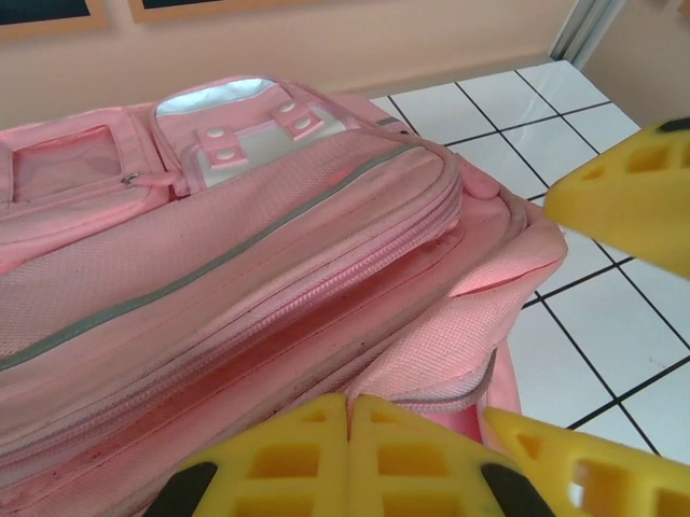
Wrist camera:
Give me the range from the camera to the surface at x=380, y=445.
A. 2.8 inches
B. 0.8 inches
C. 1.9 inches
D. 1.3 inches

A

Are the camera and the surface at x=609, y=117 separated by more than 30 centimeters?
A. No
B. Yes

B

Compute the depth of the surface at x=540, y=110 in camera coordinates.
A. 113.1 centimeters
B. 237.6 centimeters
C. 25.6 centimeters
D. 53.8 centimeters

D

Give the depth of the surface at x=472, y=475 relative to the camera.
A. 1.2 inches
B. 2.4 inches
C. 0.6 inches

B

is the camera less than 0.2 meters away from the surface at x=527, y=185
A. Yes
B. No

B

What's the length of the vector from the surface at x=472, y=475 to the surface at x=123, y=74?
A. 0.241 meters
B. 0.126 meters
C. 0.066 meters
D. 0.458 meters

D

